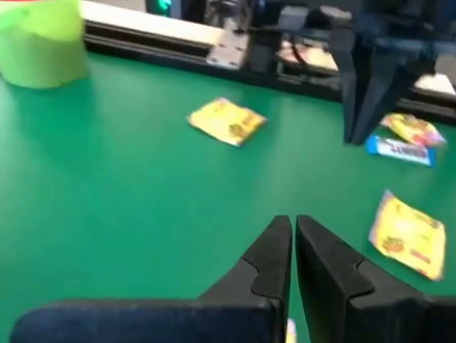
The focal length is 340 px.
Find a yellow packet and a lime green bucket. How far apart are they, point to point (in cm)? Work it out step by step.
Yellow packet: pixel (408, 236), depth ≈ 35.1 cm
Lime green bucket: pixel (29, 31), depth ≈ 38.5 cm
Difference across the image ≈ 48.4 cm
Depth difference = 38.5 - 35.1 = 3.4 cm
Distance = √(difference across the image² + depth difference²) = √(48.4² + 3.4²) = 48.5 cm
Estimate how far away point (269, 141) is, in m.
0.44
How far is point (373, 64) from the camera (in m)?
0.25
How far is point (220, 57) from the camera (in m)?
0.53
